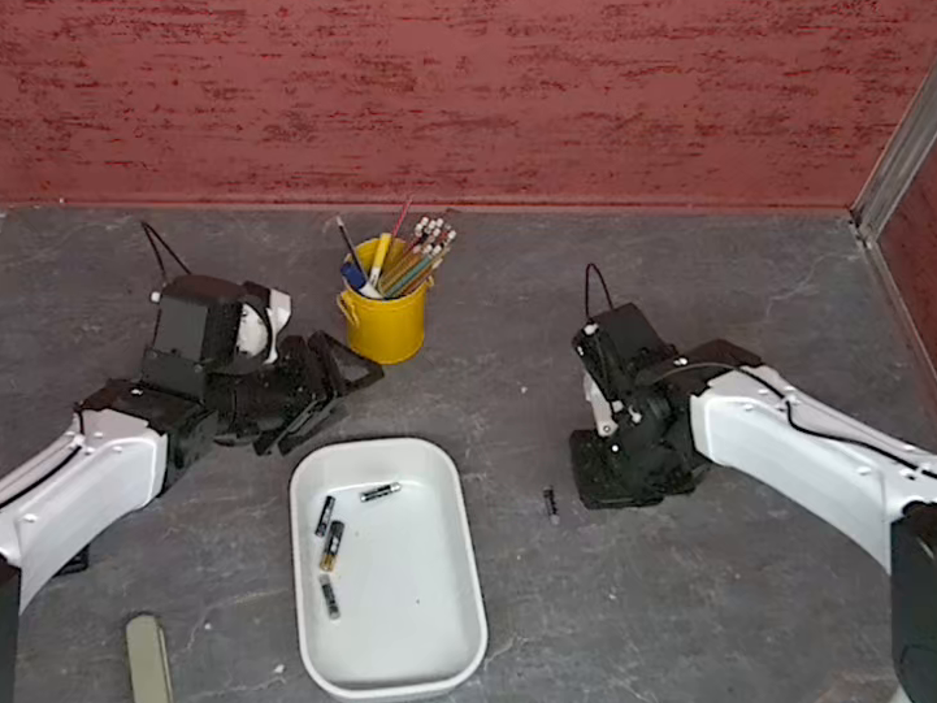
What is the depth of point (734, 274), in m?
1.18
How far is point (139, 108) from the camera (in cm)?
114.8
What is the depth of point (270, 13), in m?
1.04
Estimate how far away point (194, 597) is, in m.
0.91
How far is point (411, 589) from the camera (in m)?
0.91
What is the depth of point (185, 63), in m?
1.09
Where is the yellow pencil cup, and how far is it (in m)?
(394, 328), 1.042 m
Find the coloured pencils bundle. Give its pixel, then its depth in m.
(404, 257), 0.985 m
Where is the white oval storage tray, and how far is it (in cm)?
(381, 532), 94.4 cm
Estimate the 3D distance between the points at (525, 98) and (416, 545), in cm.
54.3
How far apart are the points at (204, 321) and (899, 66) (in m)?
0.89
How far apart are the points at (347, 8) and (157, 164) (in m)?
0.35
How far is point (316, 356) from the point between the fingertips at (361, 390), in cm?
9.4
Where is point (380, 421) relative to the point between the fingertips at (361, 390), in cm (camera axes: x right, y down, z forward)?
1.7, 5.1, 16.6
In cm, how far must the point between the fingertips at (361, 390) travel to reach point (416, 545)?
17.7
